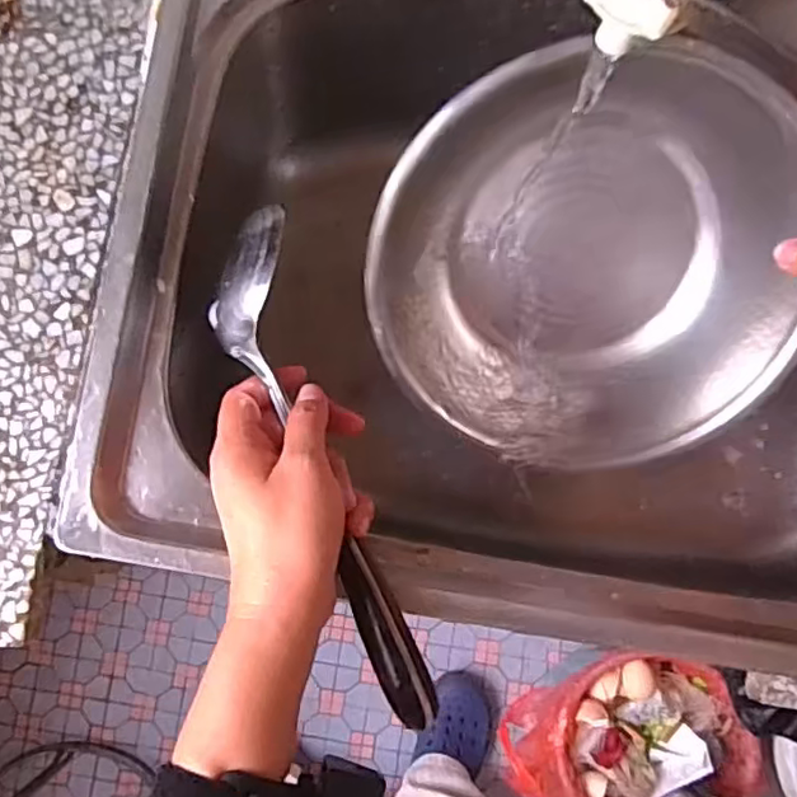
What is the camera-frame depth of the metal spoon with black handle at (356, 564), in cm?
39.3
